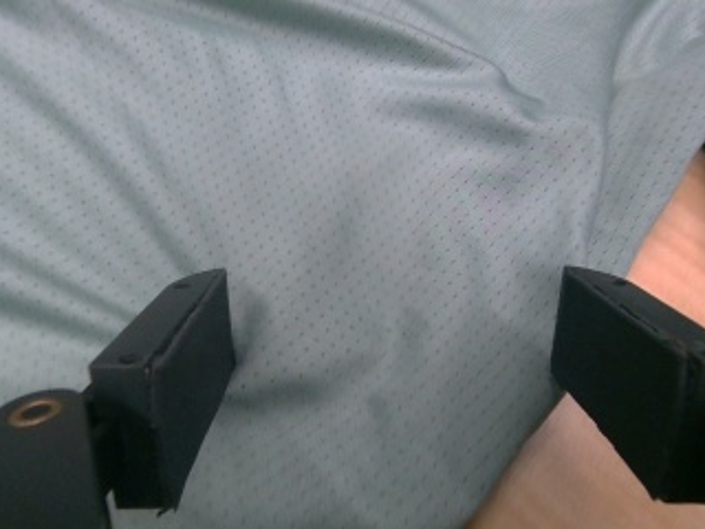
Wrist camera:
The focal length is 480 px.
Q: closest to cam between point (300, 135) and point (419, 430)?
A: point (419, 430)
